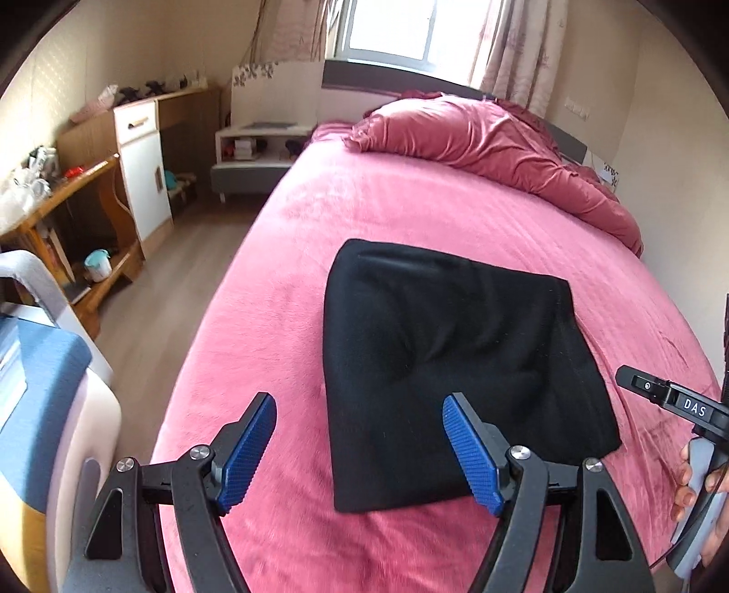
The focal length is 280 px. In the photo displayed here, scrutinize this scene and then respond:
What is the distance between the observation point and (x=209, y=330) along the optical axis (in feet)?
0.902

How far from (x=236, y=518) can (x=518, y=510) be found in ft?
0.641

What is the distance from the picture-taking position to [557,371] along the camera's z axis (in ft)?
0.688

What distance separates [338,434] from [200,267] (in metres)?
1.116

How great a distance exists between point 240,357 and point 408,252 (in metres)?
0.191

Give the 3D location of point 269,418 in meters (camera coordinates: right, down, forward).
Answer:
(-0.037, 0.042, 0.108)

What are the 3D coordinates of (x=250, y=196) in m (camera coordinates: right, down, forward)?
(-0.661, -0.751, 1.527)

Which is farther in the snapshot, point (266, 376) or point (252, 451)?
point (266, 376)

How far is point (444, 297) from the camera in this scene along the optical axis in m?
0.233

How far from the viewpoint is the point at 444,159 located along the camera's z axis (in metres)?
0.821

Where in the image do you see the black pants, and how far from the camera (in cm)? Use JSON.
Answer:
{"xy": [455, 365], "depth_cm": 20.4}

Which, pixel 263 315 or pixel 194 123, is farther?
pixel 194 123

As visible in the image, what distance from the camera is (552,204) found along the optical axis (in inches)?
33.56

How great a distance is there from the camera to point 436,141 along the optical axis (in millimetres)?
781

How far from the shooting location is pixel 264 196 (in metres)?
1.524

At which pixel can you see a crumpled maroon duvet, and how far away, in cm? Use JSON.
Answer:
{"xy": [492, 151], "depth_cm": 79.1}

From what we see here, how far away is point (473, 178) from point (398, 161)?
26.1cm

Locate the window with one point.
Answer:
(388, 27)

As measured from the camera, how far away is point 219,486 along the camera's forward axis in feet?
0.202

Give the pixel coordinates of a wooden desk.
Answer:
(117, 206)

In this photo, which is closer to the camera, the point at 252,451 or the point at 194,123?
the point at 252,451
